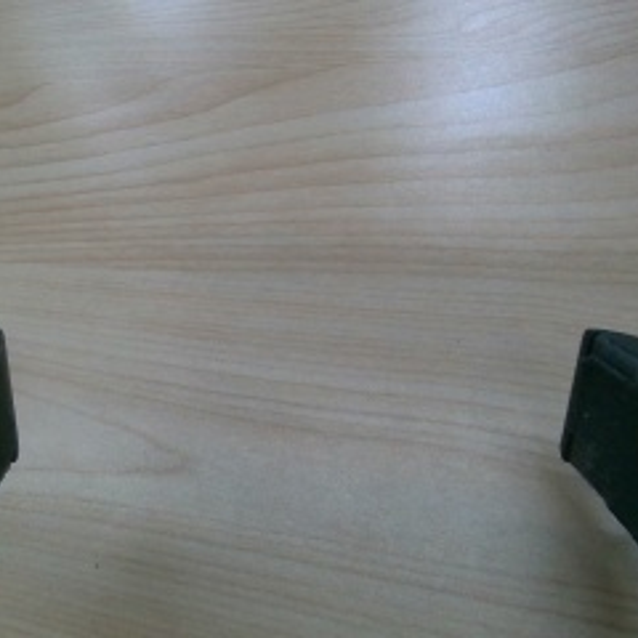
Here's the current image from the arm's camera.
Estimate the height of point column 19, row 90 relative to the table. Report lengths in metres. 0.000
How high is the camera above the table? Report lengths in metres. 0.110
